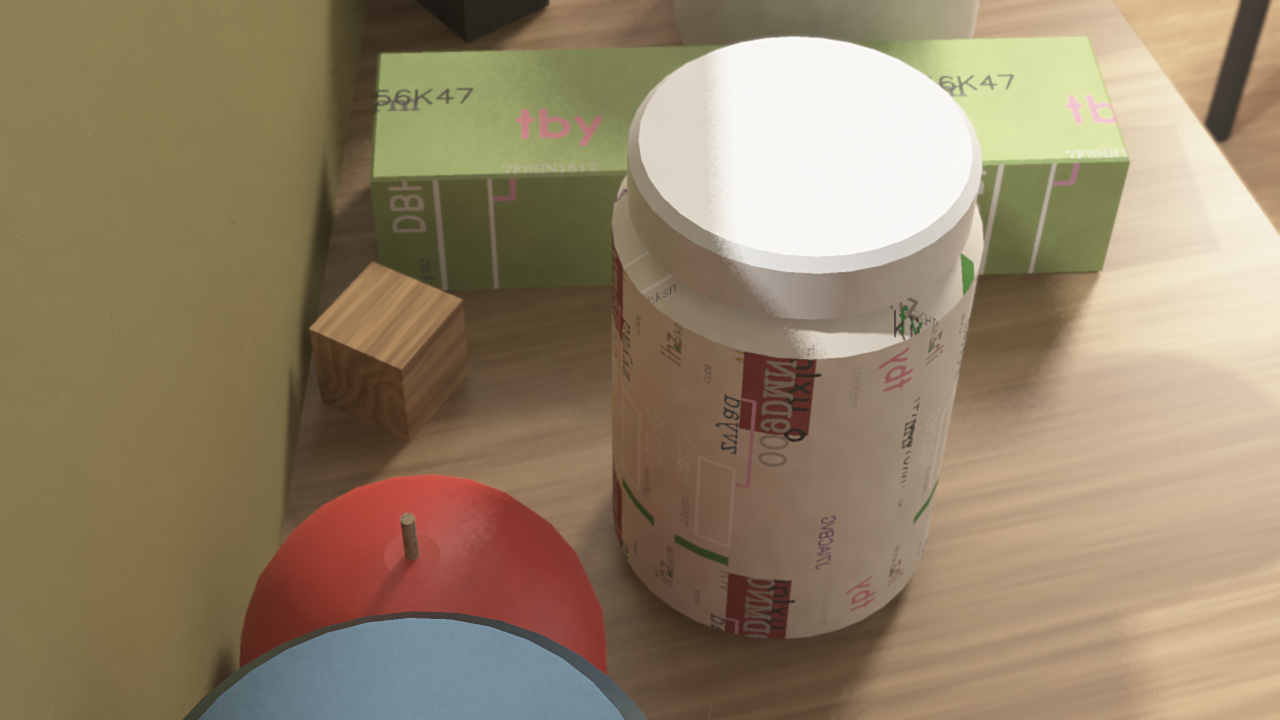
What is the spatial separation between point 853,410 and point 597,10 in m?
0.23

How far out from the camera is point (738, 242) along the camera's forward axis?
323 millimetres

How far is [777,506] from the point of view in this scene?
363 mm

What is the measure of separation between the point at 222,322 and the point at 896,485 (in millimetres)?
130

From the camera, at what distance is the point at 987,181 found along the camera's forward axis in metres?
0.45

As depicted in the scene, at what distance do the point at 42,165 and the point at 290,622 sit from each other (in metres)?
0.12

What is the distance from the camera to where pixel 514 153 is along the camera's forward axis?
1.468 ft

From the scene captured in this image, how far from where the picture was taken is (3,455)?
0.23 m

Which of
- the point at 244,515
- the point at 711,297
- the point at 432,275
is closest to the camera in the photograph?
the point at 711,297

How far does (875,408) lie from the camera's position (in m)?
0.35

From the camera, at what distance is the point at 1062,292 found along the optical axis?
0.47 metres

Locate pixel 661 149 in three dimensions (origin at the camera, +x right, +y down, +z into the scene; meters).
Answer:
(0.004, -0.037, 0.339)

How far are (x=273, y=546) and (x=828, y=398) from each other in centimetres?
13.3

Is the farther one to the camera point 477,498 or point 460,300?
point 460,300

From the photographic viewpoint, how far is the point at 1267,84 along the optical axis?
6.488ft

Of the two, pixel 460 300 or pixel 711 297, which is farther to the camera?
pixel 460 300

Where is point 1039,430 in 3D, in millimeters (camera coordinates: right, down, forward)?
(91, 16, 441)

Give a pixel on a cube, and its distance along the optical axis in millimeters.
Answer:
(390,351), 422 millimeters
